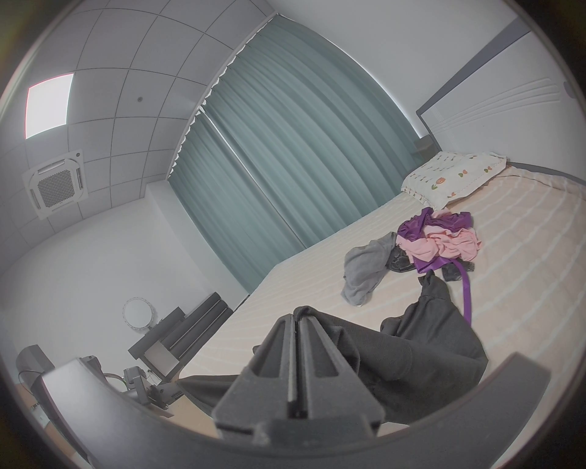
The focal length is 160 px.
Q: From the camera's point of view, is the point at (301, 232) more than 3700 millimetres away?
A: no
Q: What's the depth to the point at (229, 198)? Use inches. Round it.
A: 84
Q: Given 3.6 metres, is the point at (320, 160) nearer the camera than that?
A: yes
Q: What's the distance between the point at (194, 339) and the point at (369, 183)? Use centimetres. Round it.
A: 299
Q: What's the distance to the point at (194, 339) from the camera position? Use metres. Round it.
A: 1.80
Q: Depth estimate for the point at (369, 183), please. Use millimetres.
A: 1425
